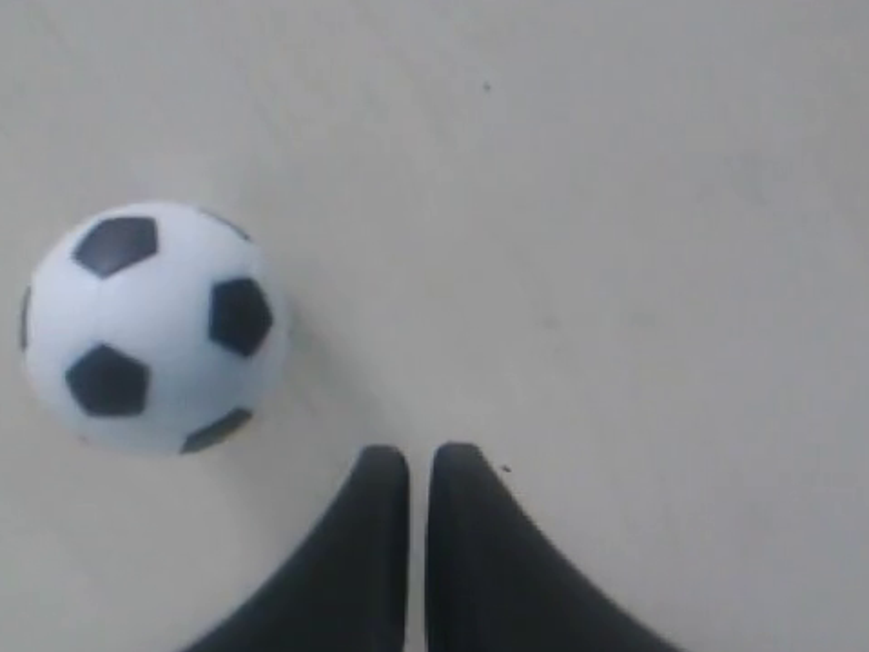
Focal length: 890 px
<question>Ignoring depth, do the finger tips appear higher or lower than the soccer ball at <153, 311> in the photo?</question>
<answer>lower</answer>
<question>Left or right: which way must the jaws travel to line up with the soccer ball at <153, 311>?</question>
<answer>left</answer>
